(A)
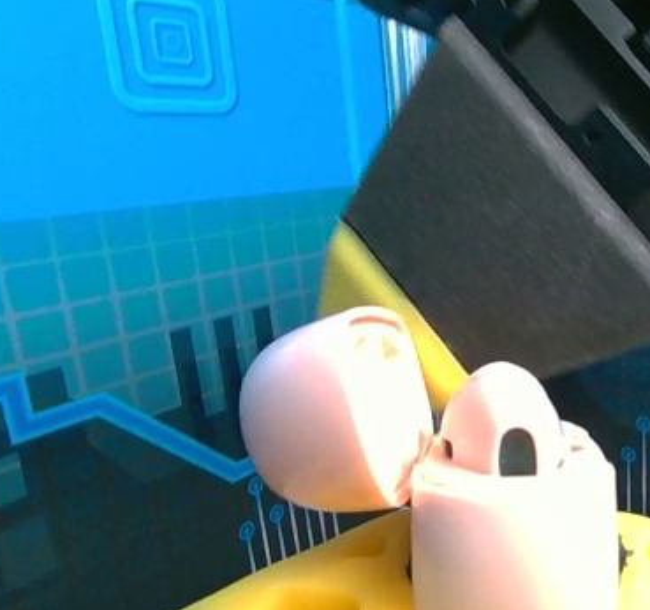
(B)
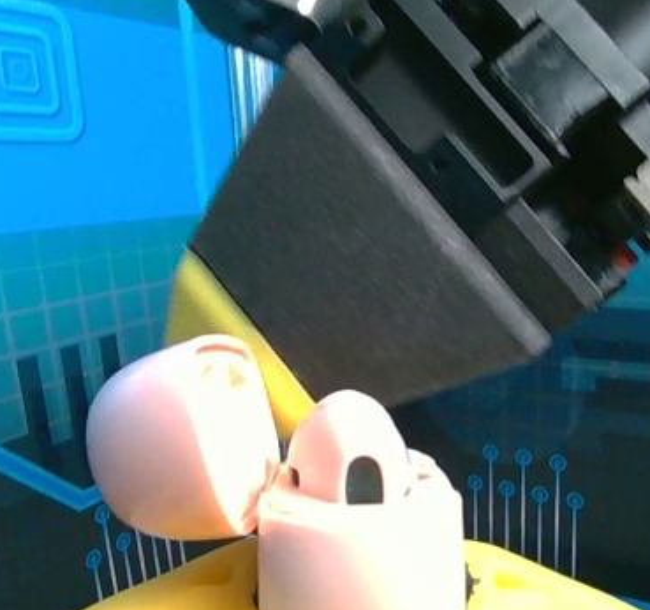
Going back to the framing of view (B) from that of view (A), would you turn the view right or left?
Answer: right
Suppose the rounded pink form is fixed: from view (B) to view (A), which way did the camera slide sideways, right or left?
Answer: left
